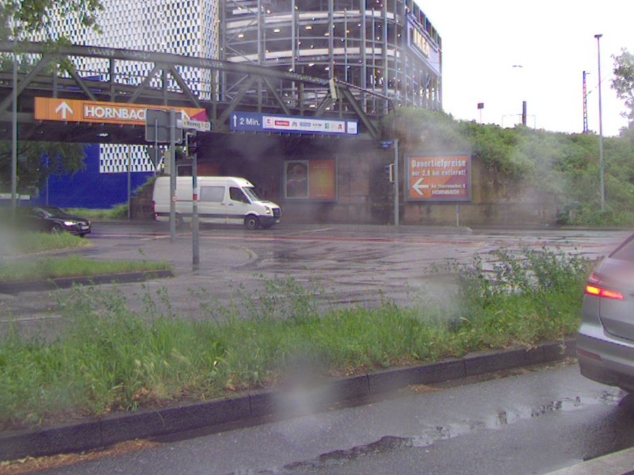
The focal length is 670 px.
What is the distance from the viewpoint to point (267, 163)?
148ft

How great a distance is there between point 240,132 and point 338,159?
23.2 ft

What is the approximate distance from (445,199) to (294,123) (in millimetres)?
10141

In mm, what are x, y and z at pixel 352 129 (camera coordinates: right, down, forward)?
(2133, -6435, 41641)

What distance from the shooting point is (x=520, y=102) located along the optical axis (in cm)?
5028

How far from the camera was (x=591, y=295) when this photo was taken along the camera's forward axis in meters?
4.60

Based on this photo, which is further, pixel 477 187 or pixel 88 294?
pixel 477 187

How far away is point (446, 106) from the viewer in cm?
4488

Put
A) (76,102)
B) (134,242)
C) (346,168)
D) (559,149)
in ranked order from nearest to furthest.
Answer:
1. (134,242)
2. (76,102)
3. (346,168)
4. (559,149)

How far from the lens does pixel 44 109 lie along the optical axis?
3069 cm

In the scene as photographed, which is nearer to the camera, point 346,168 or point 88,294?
point 88,294

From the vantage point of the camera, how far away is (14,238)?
732 inches

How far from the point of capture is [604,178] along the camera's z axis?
1642 inches

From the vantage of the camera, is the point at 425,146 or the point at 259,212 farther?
the point at 425,146

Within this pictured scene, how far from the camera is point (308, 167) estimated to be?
4381 centimetres

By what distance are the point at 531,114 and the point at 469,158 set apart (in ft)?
38.4

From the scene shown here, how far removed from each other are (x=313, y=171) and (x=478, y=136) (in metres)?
10.4

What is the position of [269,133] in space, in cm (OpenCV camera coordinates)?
(-312, -642, 4267)

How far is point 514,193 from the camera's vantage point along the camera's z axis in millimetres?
40122

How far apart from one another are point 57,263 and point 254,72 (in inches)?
1068

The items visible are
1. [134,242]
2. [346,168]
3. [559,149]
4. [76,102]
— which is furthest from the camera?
[559,149]

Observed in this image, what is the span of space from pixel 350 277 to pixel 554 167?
1288 inches

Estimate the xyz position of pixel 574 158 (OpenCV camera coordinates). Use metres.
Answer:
(16.56, -5.03, 45.46)
